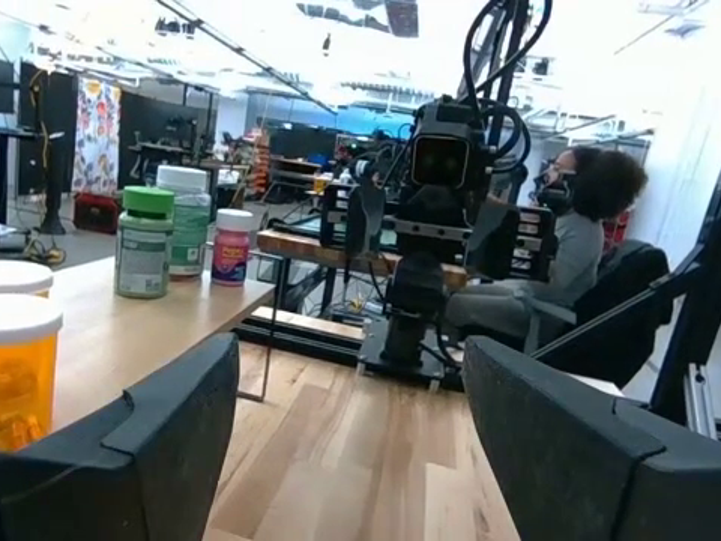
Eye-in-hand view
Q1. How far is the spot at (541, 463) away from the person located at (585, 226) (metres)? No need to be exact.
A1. Approximately 1.88 metres.

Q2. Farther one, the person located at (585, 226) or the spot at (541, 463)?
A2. I think the person located at (585, 226).

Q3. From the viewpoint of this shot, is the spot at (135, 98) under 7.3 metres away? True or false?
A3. True.

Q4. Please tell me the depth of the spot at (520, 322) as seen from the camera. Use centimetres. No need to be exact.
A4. Somewhere near 188 centimetres.

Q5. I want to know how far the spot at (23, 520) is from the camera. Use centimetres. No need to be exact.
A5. The spot at (23, 520) sits about 3 centimetres away.

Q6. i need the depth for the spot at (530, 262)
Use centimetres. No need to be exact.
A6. Roughly 42 centimetres.

